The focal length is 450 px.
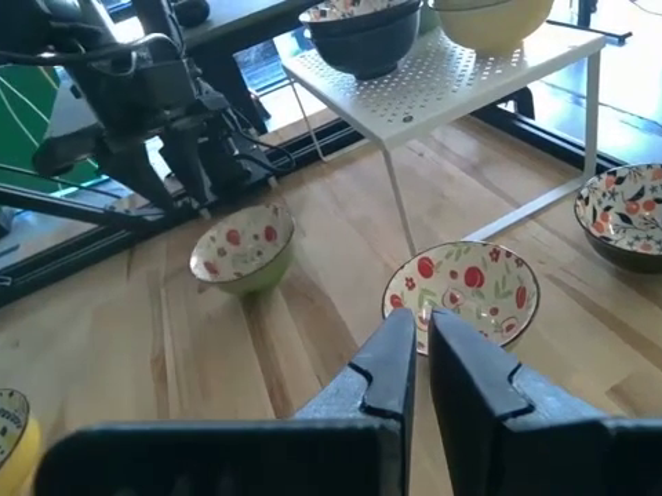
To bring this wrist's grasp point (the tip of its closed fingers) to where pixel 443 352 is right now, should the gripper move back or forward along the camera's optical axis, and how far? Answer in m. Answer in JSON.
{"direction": "back", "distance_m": 0.023}

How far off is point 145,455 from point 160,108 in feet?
1.407

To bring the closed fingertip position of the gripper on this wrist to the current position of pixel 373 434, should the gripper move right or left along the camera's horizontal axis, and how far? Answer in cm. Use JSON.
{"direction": "left", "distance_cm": 2.0}

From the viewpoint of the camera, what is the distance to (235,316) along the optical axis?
0.492 metres

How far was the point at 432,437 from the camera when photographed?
0.319 m

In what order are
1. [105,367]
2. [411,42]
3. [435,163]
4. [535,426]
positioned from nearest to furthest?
[535,426] → [411,42] → [105,367] → [435,163]

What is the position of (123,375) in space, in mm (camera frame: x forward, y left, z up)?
(478, 208, -129)

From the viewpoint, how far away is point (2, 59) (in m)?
0.352

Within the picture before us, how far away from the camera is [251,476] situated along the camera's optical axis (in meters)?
0.036

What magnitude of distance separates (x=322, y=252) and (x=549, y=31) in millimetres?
331

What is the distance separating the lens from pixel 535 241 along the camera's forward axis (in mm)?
428

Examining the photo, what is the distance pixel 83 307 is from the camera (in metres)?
0.598

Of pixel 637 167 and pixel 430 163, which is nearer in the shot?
pixel 637 167

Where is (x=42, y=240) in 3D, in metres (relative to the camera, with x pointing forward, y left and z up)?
(0.753, 0.449, 0.012)

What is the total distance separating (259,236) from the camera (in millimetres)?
544

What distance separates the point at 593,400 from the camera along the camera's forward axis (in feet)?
0.972

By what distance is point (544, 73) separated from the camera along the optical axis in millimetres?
375

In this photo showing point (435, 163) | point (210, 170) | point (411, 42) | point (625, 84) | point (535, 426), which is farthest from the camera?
point (625, 84)

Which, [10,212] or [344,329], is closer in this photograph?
[344,329]

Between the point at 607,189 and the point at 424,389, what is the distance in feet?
0.814

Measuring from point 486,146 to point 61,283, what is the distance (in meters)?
0.617

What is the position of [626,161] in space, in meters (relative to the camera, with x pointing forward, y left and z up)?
(0.458, -0.326, 0.095)

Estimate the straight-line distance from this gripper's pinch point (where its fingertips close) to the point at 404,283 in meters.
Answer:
0.276

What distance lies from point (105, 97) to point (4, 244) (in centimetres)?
336.7

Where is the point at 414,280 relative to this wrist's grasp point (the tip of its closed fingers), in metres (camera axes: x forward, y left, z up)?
(0.277, -0.050, -0.009)

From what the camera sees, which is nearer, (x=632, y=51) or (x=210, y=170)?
(x=210, y=170)
